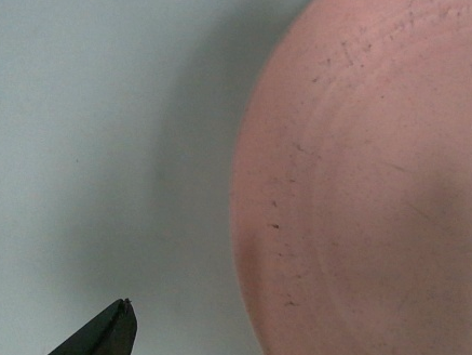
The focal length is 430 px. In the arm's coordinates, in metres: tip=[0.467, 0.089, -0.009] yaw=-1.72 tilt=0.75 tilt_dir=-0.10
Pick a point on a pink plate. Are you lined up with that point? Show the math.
Pink plate: at (419, 182)
Going straight down, the gripper lands at: (291, 307)
Offset right in the picture: about 0.048 m
Offset up in the picture: about 0.048 m
Picture right, in the arm's axes = (cos(yaw), sin(yaw)) = (cos(-1.72), sin(-1.72)) = (-0.149, -0.989)
Picture up, in the arm's axes = (-sin(yaw), cos(yaw)) = (0.989, -0.149)
Move = offset right * picture right + offset up * picture up = 0.048 * (-0.149, -0.989) + 0.048 * (0.989, -0.149) = (0.040, -0.055) m
Target = tip + move = (0.467, 0.089) + (0.040, -0.055) = (0.507, 0.034) m
Length of the move = sqrt(0.040^2 + (-0.055)^2) = 0.068 m
Lined up (within 0.02 m)? 0.068 >= 0.02, so no
